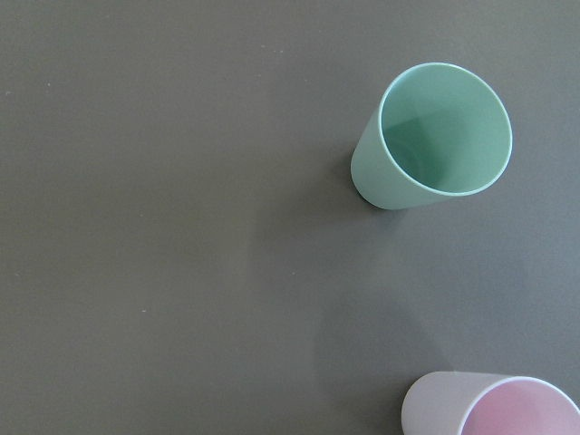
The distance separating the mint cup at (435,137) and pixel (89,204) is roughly 23 cm.
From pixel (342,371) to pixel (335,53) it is 23 cm.
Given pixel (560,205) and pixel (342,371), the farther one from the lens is pixel (560,205).
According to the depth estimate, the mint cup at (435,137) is 28 cm from the camera.
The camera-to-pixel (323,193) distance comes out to 29 cm.
